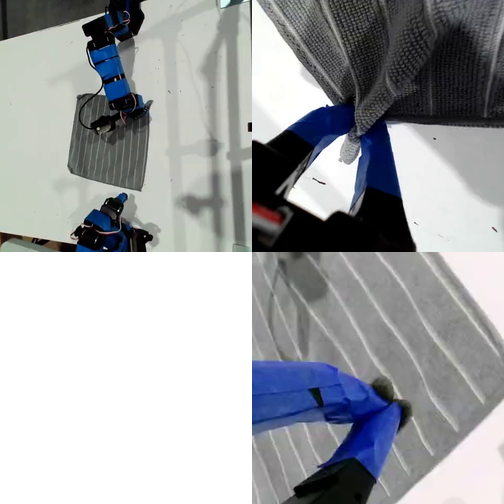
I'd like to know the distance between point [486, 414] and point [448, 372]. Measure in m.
Approx. 0.029 m.

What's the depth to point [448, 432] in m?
Approx. 0.197 m.

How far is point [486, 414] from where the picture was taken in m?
Approx. 0.181 m.

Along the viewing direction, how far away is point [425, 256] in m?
Approx. 0.195 m.

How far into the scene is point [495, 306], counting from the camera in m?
Approx. 0.171 m.

